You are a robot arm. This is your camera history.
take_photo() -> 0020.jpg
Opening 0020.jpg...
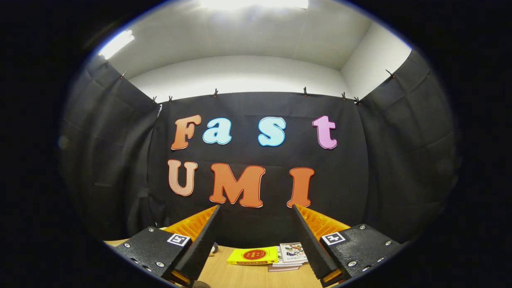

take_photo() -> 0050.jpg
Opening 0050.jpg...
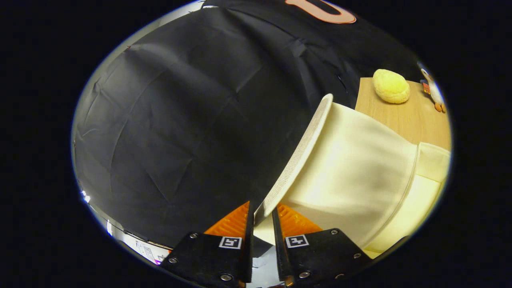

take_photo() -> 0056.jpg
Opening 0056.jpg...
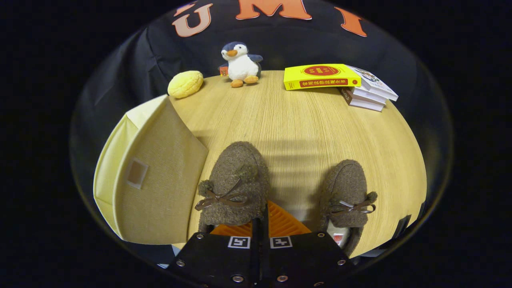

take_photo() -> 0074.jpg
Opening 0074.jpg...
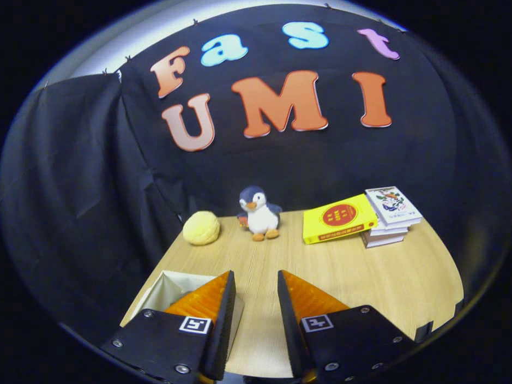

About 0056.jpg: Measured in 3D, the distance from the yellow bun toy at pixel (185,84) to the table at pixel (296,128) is 48.4 centimeters.
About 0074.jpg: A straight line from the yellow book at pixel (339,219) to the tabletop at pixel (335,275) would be 22.7 centimeters long.
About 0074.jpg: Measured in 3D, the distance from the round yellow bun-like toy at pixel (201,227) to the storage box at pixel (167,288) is 33.7 centimeters.
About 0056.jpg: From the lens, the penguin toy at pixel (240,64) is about 38.5 centimeters away.
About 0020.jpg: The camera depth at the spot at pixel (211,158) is 93.9 centimeters.
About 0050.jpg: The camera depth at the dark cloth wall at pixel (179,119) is 45.9 centimeters.
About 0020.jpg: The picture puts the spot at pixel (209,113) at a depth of 109.0 centimeters.
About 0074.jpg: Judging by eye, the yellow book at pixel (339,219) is 56.9 centimeters from the camera.
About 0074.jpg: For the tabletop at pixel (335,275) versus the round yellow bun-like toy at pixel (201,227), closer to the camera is the tabletop.
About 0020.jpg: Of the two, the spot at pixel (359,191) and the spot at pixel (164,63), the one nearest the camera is the spot at pixel (359,191).
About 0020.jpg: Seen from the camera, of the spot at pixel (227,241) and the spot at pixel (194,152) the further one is the spot at pixel (194,152).
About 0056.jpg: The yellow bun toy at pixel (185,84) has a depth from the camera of 41.7 centimeters.
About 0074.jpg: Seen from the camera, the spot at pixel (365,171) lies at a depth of 68.1 centimeters.
